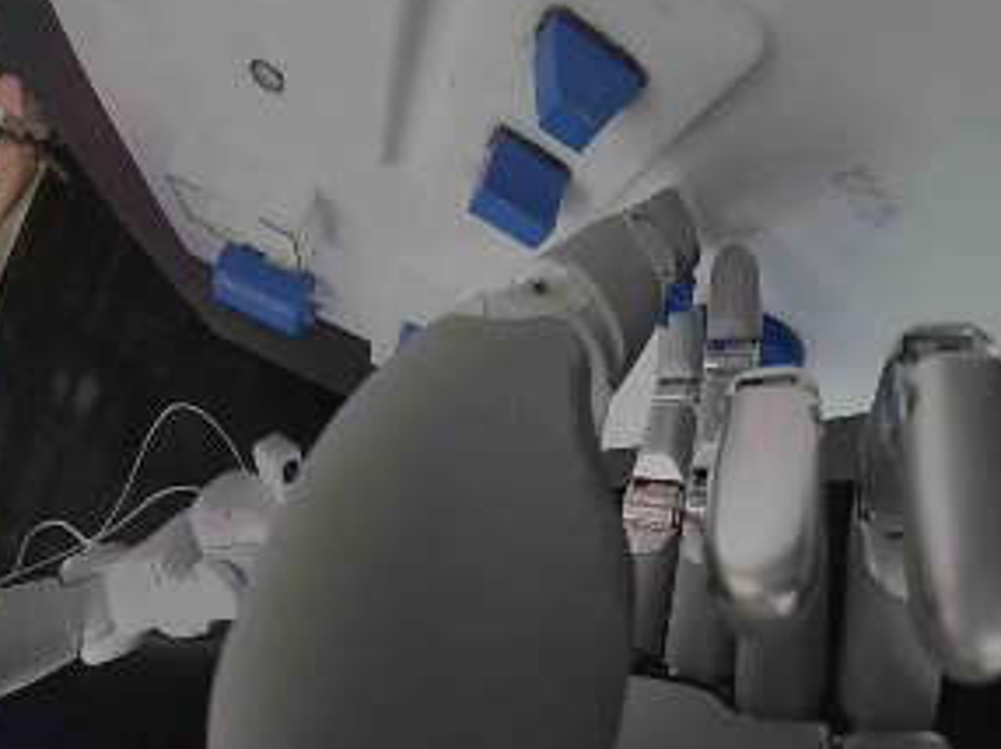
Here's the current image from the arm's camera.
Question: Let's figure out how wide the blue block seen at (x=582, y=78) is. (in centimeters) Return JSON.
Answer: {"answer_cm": 1.9}

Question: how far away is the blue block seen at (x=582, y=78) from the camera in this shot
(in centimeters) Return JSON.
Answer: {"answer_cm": 8.4}

